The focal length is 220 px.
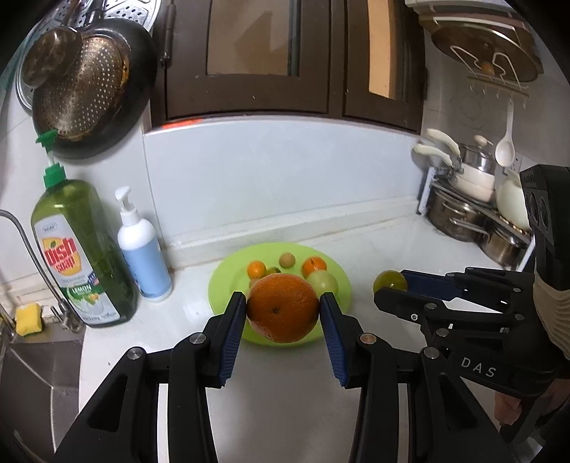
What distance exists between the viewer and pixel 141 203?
0.30 metres

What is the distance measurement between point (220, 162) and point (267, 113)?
0.15 meters

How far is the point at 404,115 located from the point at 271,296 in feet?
2.24

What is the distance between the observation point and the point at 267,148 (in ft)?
1.15

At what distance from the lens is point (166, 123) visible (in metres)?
0.30

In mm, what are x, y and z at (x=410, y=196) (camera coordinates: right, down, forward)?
(402, -145, 595)

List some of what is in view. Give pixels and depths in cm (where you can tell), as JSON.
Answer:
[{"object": "white-and-blue pump bottle", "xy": [143, 253], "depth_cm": 25.5}, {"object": "green plate", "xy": [228, 278], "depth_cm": 34.5}, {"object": "green dish soap bottle", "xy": [80, 249]}, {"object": "tomato", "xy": [389, 281], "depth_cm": 14.9}]

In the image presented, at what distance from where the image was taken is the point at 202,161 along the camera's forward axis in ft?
1.04

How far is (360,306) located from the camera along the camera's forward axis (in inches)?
12.60

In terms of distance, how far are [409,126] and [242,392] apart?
770 millimetres

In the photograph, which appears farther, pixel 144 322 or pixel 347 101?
pixel 347 101

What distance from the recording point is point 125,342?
0.769 feet

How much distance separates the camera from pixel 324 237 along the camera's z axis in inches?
19.21

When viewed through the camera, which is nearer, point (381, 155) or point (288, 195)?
point (288, 195)

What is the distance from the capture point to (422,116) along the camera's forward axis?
534 millimetres

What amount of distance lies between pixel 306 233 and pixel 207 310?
0.26m

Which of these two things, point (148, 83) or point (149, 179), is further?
point (149, 179)

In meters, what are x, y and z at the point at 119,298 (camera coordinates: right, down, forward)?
(-0.237, 0.082, 0.246)
